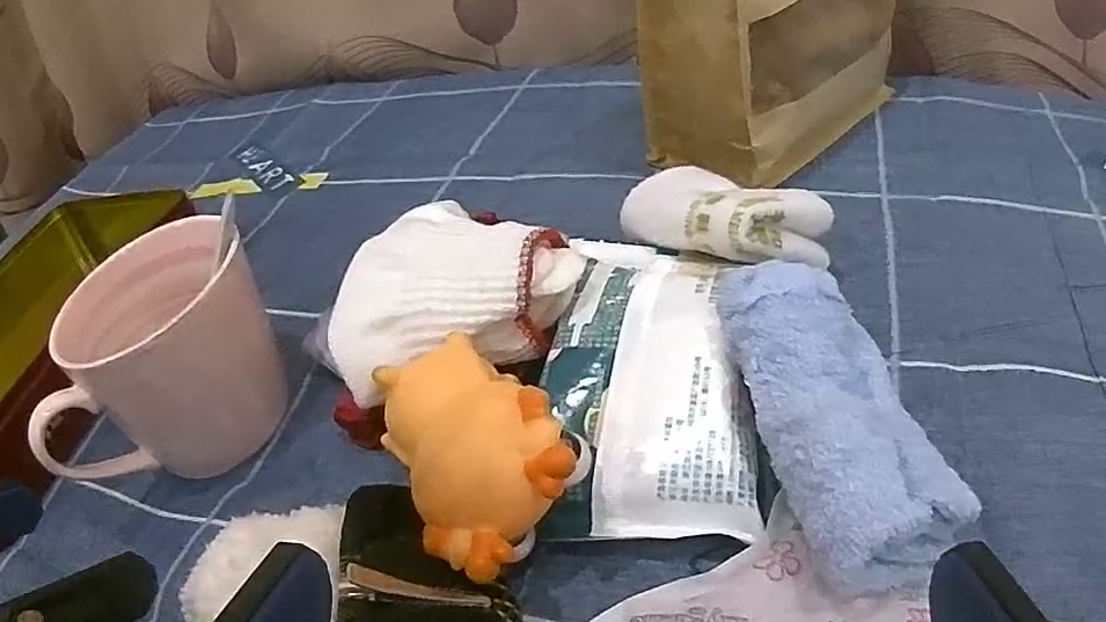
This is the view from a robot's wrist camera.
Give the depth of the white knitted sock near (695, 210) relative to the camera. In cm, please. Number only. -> 26.8
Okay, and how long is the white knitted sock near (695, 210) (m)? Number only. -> 0.084
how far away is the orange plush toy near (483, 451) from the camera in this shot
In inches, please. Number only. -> 7.4
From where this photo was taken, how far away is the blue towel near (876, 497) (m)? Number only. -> 0.167
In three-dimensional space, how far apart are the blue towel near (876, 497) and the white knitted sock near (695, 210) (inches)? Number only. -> 5.5
